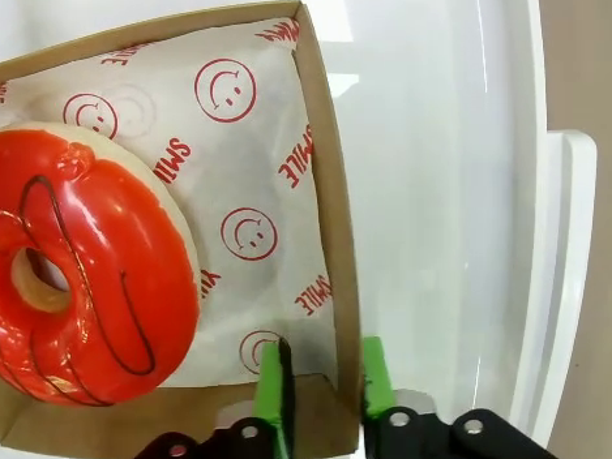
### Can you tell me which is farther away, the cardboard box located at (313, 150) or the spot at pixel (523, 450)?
The cardboard box located at (313, 150)

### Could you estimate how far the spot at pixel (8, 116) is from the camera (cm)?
12.2 cm

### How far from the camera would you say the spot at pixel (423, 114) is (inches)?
5.1 in

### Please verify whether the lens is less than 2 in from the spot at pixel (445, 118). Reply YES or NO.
NO

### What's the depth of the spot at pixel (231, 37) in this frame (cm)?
11.7 cm

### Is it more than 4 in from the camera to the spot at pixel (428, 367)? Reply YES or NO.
YES

